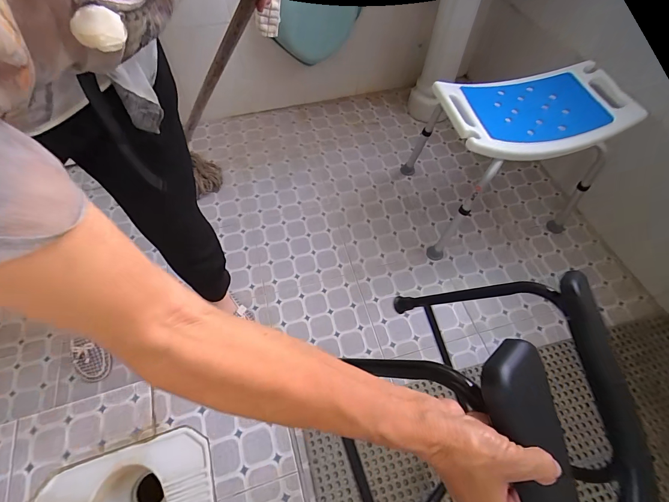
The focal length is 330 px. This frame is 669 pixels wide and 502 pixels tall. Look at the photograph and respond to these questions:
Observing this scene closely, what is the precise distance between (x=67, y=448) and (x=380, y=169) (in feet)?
4.267

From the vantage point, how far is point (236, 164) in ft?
4.574

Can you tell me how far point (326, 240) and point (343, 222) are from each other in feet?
0.335

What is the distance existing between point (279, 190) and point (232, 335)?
3.630ft

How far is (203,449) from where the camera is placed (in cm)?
76.6

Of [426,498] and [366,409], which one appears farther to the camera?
[426,498]

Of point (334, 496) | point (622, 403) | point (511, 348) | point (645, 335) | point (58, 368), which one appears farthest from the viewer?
point (645, 335)

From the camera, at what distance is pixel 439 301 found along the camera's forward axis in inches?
28.42

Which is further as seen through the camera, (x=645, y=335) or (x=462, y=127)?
(x=645, y=335)

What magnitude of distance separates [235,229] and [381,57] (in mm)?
1170

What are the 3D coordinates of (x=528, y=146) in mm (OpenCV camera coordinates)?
(525, -283, 904)

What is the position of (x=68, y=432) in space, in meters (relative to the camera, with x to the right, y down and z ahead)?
(-0.617, 0.420, 0.775)

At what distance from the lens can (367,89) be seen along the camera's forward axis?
1720mm

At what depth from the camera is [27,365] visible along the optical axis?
0.939 meters

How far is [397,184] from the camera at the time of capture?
1367mm

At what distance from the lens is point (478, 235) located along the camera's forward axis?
1268mm

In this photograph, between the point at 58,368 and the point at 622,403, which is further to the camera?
the point at 58,368

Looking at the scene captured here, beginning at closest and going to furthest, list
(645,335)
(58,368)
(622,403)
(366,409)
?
(366,409) → (622,403) → (58,368) → (645,335)

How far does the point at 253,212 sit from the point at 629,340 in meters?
1.412

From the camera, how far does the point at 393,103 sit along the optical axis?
1.676 meters

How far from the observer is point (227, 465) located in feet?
2.463

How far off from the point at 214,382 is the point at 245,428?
0.646m

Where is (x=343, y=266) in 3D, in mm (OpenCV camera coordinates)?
(30, 54, 1139)
